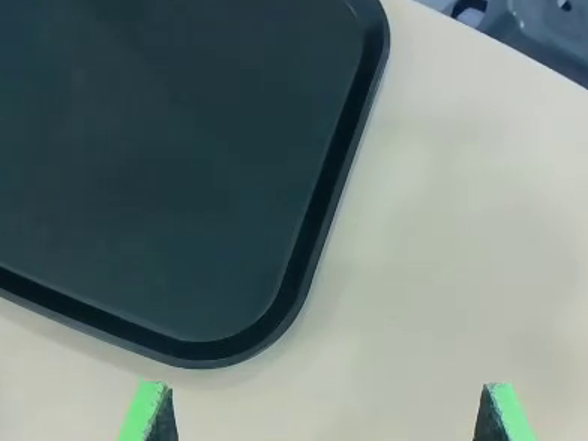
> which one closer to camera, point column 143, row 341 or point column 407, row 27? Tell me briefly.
Point column 143, row 341 is the nearer one.
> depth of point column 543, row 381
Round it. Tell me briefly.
It's about 12 inches away.
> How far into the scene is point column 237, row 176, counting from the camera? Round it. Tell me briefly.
Close to 12 inches.
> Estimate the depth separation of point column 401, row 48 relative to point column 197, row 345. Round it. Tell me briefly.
Looks like 2 inches.
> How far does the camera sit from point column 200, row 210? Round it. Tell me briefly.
About 12 inches.
